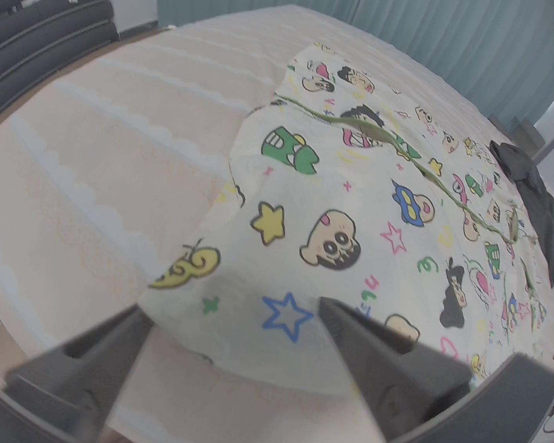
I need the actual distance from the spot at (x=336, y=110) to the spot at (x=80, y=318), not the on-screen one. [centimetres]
29 centimetres
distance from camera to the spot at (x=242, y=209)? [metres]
0.12 metres
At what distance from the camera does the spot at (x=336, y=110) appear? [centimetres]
21 centimetres
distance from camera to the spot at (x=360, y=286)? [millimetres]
121 millimetres
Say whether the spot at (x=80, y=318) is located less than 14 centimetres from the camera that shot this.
yes
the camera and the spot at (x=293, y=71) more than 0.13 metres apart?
yes
